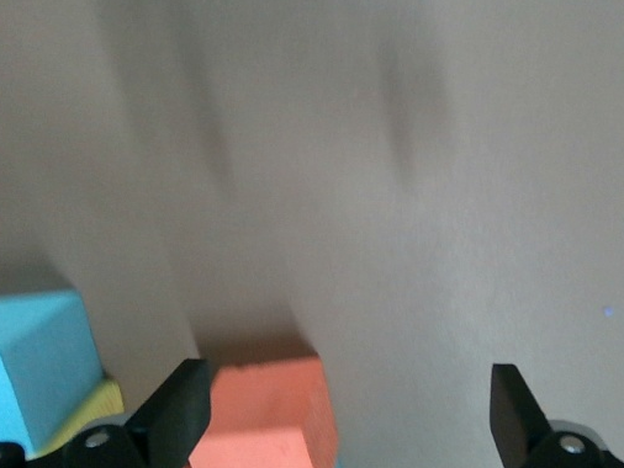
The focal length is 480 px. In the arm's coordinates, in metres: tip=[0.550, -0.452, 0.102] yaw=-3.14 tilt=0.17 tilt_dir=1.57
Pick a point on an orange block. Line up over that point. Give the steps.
Orange block: pixel (269, 442)
Where the gripper would land: (362, 268)
Gap right in the image ≈ -0.046 m
Gap up in the image ≈ -0.068 m
Image right, in the arm's axes = (cos(yaw), sin(yaw)) = (cos(-3.14), sin(-3.14)) = (-1.000, -0.002)
Image up, in the arm's axes = (-sin(yaw), cos(yaw)) = (0.002, -1.000)
Move = gap right · image right + gap up · image up = -0.046 · (-1.000, -0.002) + (-0.068) · (0.002, -1.000) = (0.046, 0.068) m
New position = tip + move = (0.550, -0.452) + (0.046, 0.068) = (0.596, -0.384) m
Distance to move = √(0.046² + 0.068²) = 0.082 m
Lined up already (within 0.02 m)? 0.082 ≥ 0.02, so no
